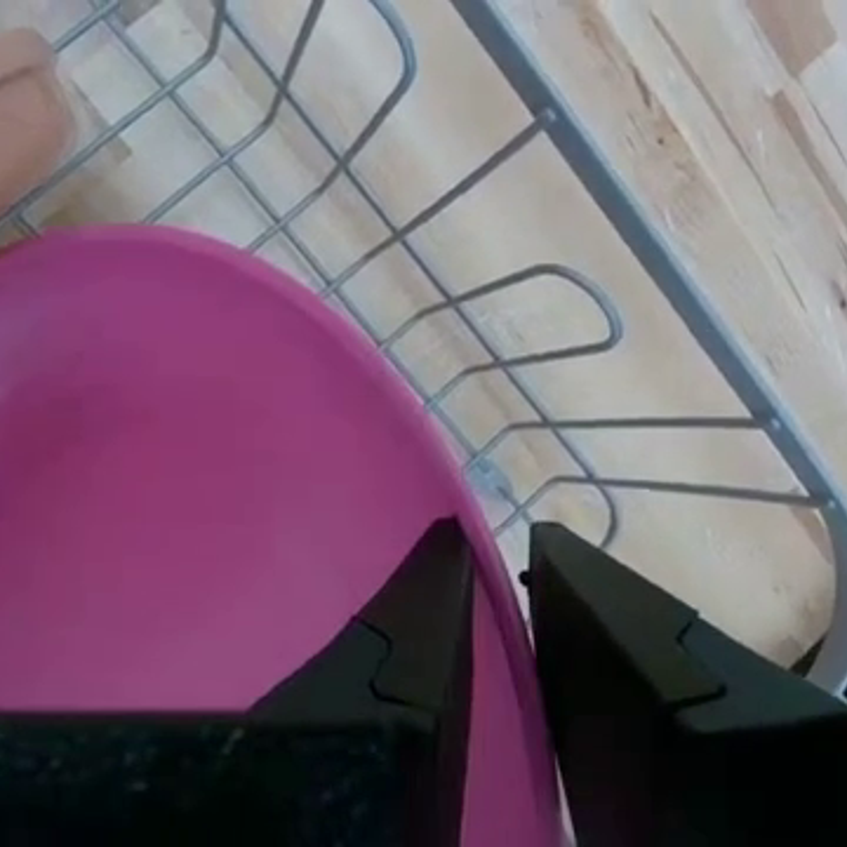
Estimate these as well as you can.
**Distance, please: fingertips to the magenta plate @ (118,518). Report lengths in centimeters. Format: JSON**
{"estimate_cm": 7.5}

